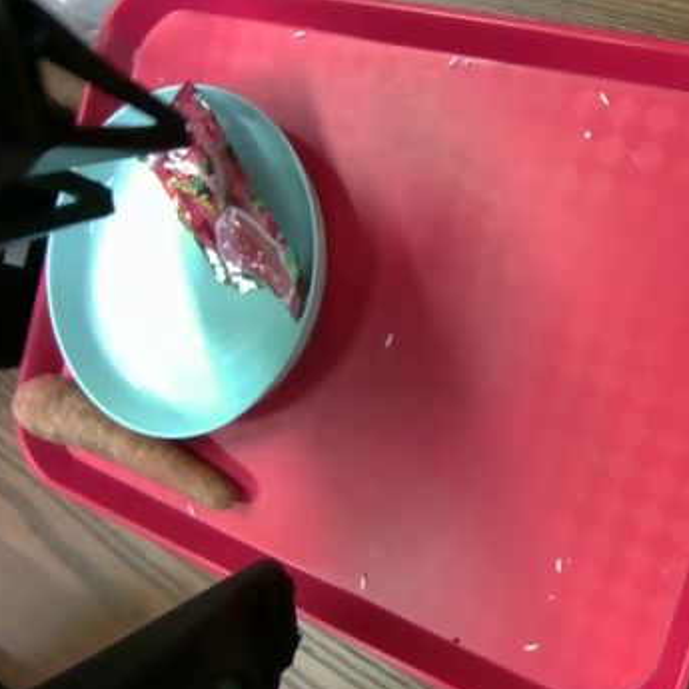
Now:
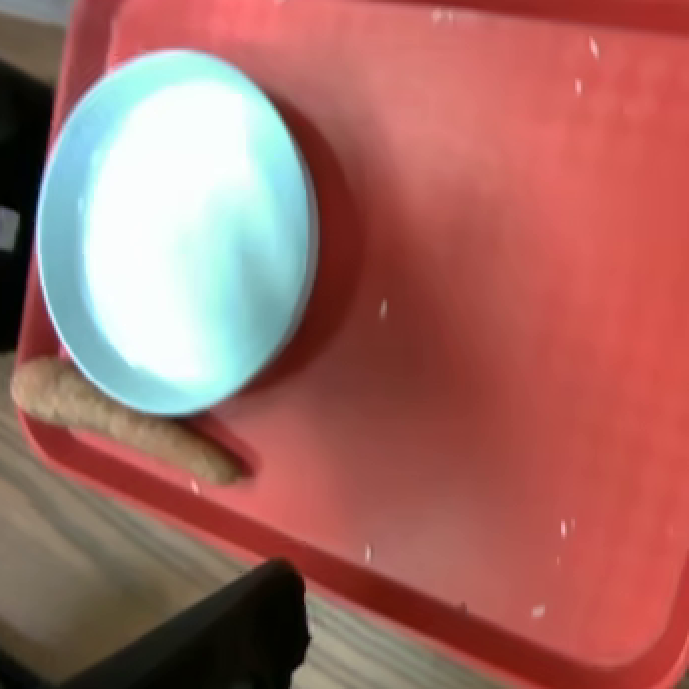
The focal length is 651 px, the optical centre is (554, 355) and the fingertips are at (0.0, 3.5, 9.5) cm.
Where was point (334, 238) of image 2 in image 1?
[341, 270]
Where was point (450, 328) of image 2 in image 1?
[453, 363]
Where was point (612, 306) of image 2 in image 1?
[612, 346]
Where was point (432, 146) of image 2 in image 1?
[441, 186]
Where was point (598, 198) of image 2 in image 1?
[602, 242]
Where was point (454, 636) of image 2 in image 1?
[445, 671]
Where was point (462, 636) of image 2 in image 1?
[453, 671]
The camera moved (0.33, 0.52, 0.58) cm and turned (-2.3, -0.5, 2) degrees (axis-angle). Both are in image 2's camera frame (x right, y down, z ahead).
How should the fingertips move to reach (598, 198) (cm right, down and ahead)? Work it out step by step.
Same point in image 1: (602, 242)
Lens distortion: small
Corrected for the turn = (602, 242) rotated by (2.3, 0.5, -2) degrees = (604, 213)
Parallax in y = 213 - 198 = 15 px
Pixels from centre = 213 - 355 = -142 px
Depth = (focal length * move down - pixels from centre * move ahead) / parallax = (651 * 0.52 - (-142) * 0.58) / 15 = (338.52 - (-82.36)) / 15 = 420.88 / 15 = 28.1 cm
Right of the camera = (x - centre x) * depth / focal length = (598 - 554) * 28.1 / 651 = 1.9 cm
Down from the camera = (y - centre y) * depth / focal length = (198 - 355) * 28.1 / 651 = -6.8 cm
From the fingertips = (right, down, depth) - fingertips = (1.9, -6.8, 28.1) - (0.0, 3.5, 9.5) = (1.9, -10.3, 18.6) cm
Would closing now pinch that exact spot? no
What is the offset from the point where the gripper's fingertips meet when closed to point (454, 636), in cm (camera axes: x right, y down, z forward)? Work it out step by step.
Same point in image 1: (445, 671)
Lens distortion: small
Corrected for the turn = (445, 671) rotated by (2.3, 0.5, -2) degrees = (463, 642)
Parallax in x = 463 - 454 = 9 px, too small to triangulate
Depth ~ 30.0 cm
Right of the camera = (x - centre x) * depth / focal length = (454 - 554) * 30.0 / 651 = -4.6 cm
Down from the camera = (y - centre y) * depth / focal length = (636 - 355) * 30.0 / 651 = 12.9 cm
From the fingertips = (right, down, depth) - fingertips = (-4.6, 12.9, 30.0) - (0.0, 3.5, 9.5) = (-4.6, 9.4, 20.5) cm
Would closing now pinch that exact spot? no
